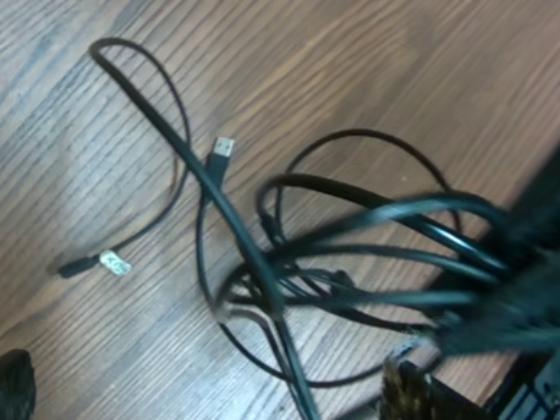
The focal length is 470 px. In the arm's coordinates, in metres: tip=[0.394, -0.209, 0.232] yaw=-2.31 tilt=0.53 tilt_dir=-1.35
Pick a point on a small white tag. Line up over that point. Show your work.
Small white tag: at (119, 267)
Spot straight below the gripper: (102, 253)
Gap right in the image ≈ 0.011 m
Gap up in the image ≈ -0.009 m
Image right, in the arm's axes = (cos(yaw), sin(yaw)) = (cos(-2.31), sin(-2.31)) = (-0.674, -0.739)
Image up, in the arm's axes = (-sin(yaw), cos(yaw)) = (0.739, -0.674)
Move = gap right × image right + gap up × image up = 0.011 × (-0.674, -0.739) + (-0.009) × (0.739, -0.674) = (-0.014, -0.002) m
Goal = tip + move = (0.394, -0.209) + (-0.014, -0.002) = (0.380, -0.211) m
Length of the move = √((-0.014)² + (-0.002)²) = 0.014 m
Already lined up (within 0.02 m)? 0.014 < 0.02, so yes
